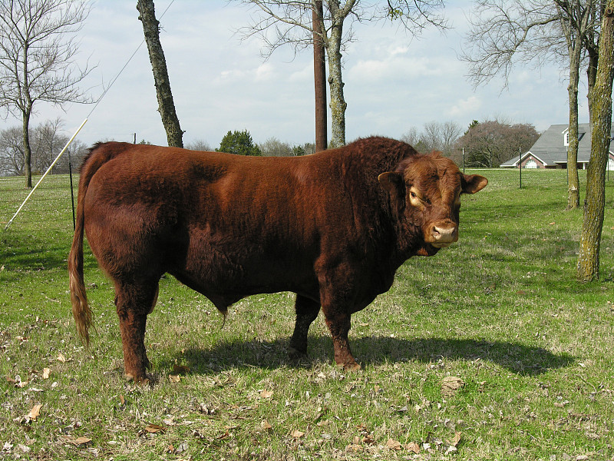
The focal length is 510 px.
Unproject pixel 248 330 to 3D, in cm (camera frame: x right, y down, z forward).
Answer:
(-86, 147, 747)

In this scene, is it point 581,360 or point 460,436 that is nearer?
point 460,436

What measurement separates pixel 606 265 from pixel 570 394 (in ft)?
24.2

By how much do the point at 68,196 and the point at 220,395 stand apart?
79.3ft

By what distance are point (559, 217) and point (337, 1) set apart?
11.8 meters

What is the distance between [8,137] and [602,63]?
8183 centimetres

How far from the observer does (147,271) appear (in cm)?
531

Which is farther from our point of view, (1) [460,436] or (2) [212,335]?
(2) [212,335]

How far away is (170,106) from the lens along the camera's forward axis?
10914 mm

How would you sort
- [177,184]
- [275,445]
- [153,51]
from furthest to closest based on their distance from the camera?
[153,51] > [177,184] > [275,445]

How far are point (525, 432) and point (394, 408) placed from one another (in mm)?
1197

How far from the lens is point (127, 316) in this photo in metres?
5.39

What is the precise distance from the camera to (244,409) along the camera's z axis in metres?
4.97

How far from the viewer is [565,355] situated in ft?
21.5

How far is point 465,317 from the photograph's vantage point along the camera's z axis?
8.34 metres

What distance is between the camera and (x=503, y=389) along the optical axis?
218 inches

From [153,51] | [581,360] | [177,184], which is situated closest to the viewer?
[177,184]

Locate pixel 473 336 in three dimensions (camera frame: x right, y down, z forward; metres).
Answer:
(2.42, 1.53, 7.36)

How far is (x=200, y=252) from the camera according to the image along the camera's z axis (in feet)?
17.6

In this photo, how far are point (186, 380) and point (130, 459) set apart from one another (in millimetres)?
1477

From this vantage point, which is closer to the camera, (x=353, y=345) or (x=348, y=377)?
(x=348, y=377)

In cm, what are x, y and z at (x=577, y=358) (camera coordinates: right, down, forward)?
(342, 162, 642)

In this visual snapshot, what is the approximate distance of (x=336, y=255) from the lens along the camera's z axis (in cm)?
560
